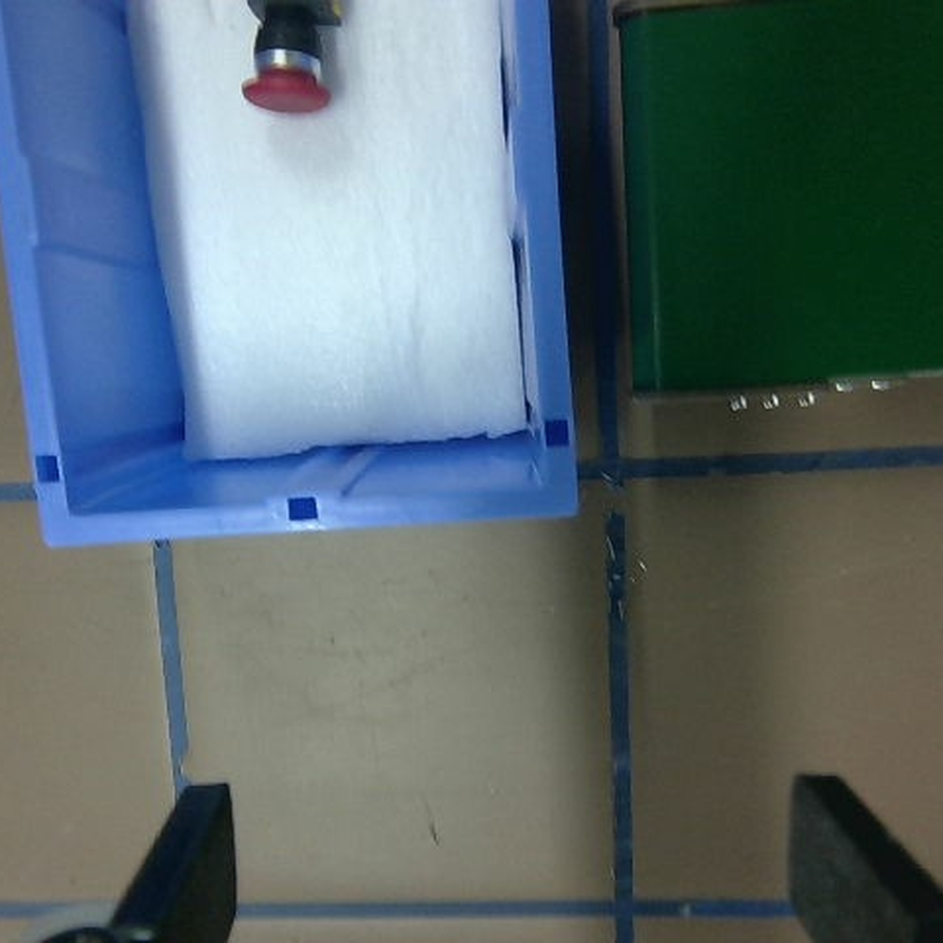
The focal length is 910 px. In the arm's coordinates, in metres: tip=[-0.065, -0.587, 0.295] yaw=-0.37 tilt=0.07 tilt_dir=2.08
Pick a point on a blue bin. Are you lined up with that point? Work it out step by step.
Blue bin: pixel (103, 393)
Going straight down, the gripper lands at: (495, 548)
Error right in the picture: about -0.151 m
Error up in the picture: about 0.078 m
Picture right, in the arm's axes = (cos(yaw), sin(yaw)) = (cos(-0.37), sin(-0.37)) = (0.932, -0.362)
Picture up, in the arm's axes = (-sin(yaw), cos(yaw)) = (0.362, 0.932)
Move = error right * picture right + error up * picture up = -0.151 * (0.932, -0.362) + 0.078 * (0.362, 0.932) = (-0.112, 0.127) m
New position = tip + move = (-0.065, -0.587) + (-0.112, 0.127) = (-0.177, -0.460) m
Distance to move = sqrt((-0.112)^2 + 0.127^2) = 0.169 m
Lined up (within 0.02 m)? 0.169 >= 0.02, so no
